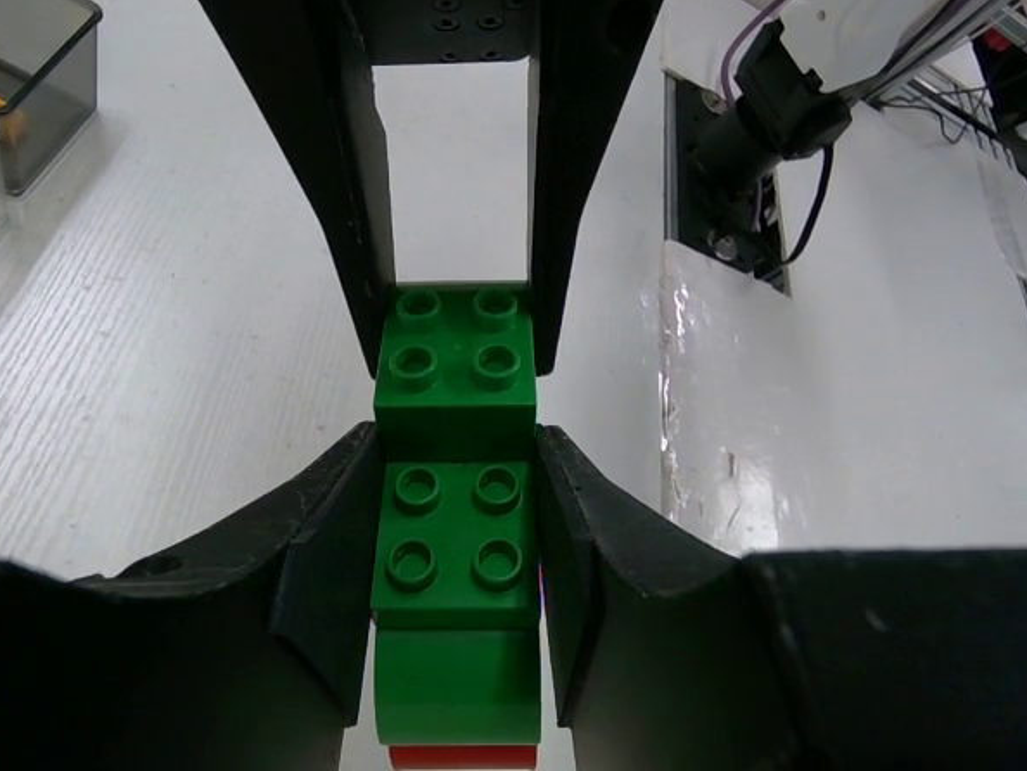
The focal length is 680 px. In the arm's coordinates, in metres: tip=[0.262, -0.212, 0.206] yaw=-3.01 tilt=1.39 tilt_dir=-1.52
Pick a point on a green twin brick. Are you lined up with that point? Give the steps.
Green twin brick: pixel (455, 538)
Spot straight below the gripper: (457, 439)
Error right in the image: about -0.004 m
Error up in the image: about -0.024 m
Image right, in the arm's axes = (cos(yaw), sin(yaw)) = (cos(-3.01), sin(-3.01)) = (-0.991, -0.131)
Image up, in the arm's axes = (-sin(yaw), cos(yaw)) = (0.131, -0.991)
Move = error right * image right + error up * image up = -0.004 * (-0.991, -0.131) + (-0.024) * (0.131, -0.991) = (0.001, 0.024) m
Goal = tip + move = (0.262, -0.212) + (0.001, 0.024) = (0.263, -0.188) m
Distance to move = sqrt(0.001^2 + 0.024^2) = 0.024 m
Lined up (within 0.02 m)? 0.024 >= 0.02, so no
